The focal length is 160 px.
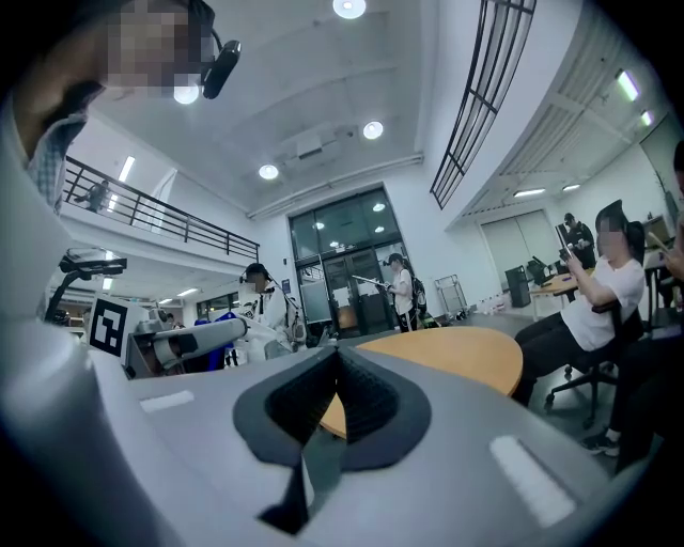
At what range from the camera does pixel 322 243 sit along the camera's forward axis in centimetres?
418.5

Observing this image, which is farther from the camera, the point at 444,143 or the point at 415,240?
the point at 415,240

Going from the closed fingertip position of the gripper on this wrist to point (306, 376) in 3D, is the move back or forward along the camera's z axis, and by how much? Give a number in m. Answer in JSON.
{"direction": "back", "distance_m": 0.034}

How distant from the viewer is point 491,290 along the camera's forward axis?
273.7 centimetres

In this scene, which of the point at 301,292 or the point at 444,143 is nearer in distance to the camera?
the point at 444,143

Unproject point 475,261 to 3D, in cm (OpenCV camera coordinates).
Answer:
(287.8, -20.1, 293.5)

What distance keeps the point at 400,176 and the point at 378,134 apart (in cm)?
122.1

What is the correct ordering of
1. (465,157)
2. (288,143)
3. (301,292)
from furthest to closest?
(301,292) → (288,143) → (465,157)

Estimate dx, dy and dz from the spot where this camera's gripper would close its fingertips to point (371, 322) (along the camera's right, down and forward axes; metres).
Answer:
(0.658, 1.126, 3.440)

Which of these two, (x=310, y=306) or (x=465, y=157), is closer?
(x=465, y=157)

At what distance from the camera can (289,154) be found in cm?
310.5

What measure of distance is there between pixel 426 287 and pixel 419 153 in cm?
327.4

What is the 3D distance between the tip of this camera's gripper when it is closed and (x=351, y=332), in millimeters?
3780

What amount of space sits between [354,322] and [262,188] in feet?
13.669

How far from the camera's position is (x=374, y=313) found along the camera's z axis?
356.7 cm

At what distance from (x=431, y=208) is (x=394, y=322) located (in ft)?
8.992

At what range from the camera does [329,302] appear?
12.560 ft

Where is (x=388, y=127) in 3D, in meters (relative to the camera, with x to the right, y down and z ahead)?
(1.039, -3.250, 2.885)

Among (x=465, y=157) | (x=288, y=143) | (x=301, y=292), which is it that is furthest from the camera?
(x=301, y=292)

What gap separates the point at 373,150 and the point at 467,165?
2.398 m

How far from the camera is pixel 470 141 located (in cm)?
165.5

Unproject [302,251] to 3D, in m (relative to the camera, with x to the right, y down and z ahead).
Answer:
(-1.078, -0.512, 4.281)

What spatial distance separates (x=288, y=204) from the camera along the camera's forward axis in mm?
4097

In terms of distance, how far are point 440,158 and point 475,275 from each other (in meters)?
2.530

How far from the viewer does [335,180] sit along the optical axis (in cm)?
371.1

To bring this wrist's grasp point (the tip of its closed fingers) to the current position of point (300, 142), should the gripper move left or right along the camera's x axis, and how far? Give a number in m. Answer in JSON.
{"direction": "left", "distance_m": 0.868}

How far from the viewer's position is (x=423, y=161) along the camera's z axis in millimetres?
3293
